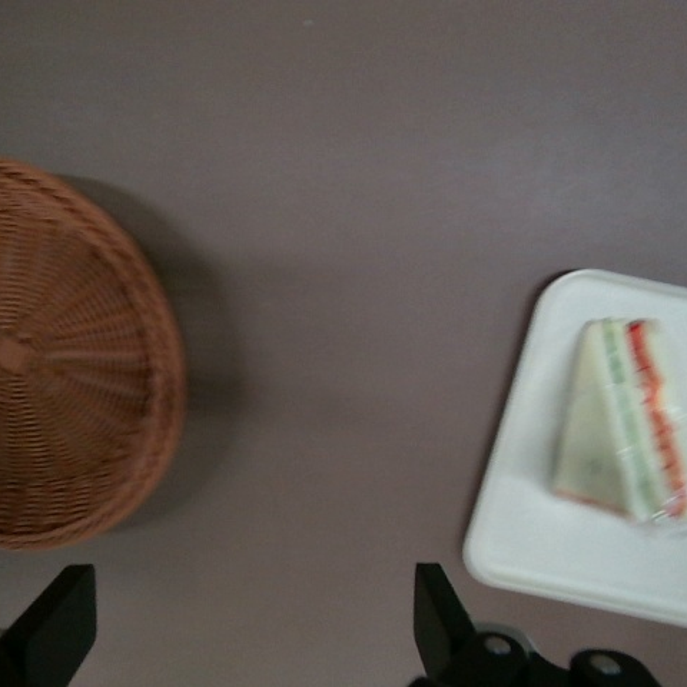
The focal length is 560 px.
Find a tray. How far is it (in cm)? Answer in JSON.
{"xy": [543, 531], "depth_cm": 44.5}
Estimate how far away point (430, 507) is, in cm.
44.8
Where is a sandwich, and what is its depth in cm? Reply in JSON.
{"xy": [627, 422], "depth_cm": 36.9}
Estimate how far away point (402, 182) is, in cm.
40.0
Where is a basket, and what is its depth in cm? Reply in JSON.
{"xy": [6, 351], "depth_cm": 43.3}
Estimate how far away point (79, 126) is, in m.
0.406
